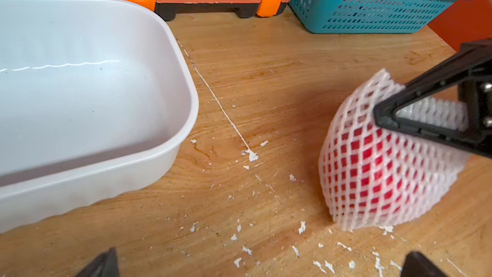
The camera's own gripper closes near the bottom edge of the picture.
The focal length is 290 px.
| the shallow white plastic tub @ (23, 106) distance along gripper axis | 6 inches |
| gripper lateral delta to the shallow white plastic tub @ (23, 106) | left 8 inches |
